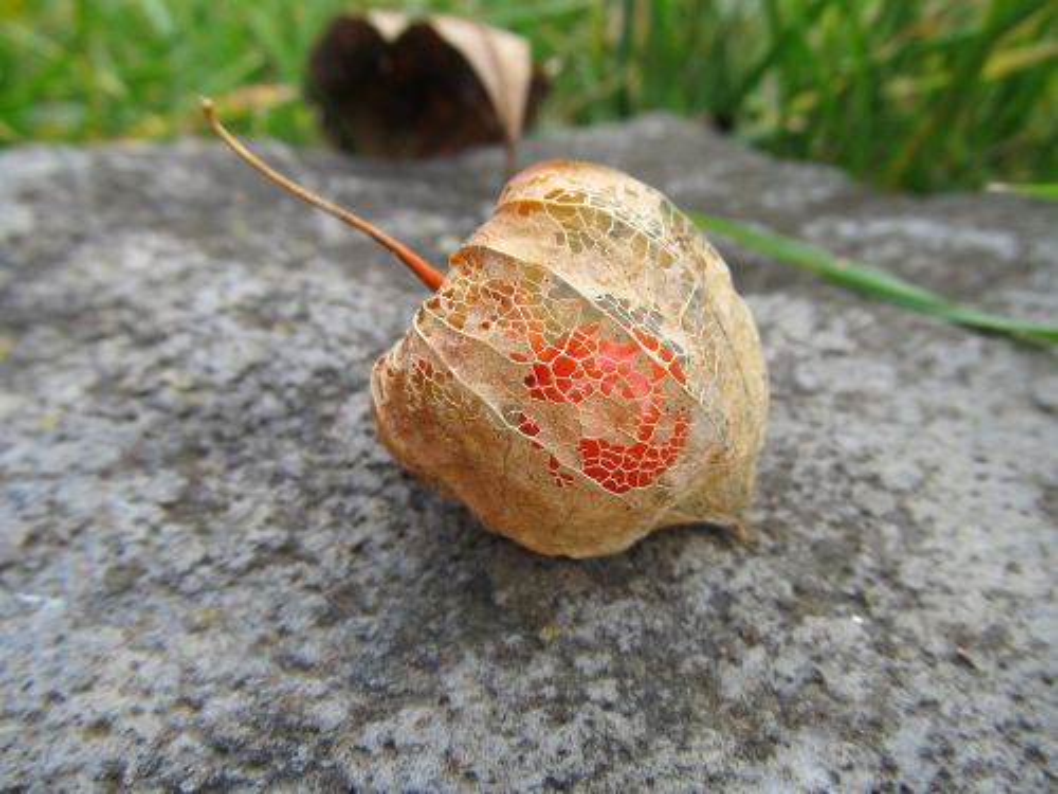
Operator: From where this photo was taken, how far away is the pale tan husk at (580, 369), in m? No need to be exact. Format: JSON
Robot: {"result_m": 0.16}
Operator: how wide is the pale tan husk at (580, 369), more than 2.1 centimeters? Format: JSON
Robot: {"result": true}
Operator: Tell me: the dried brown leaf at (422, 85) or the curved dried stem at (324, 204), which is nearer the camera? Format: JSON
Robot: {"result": "curved dried stem"}
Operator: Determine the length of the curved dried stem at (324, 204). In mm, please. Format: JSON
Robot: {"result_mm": 34}
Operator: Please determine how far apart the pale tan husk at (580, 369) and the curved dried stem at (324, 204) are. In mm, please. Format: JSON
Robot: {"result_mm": 37}
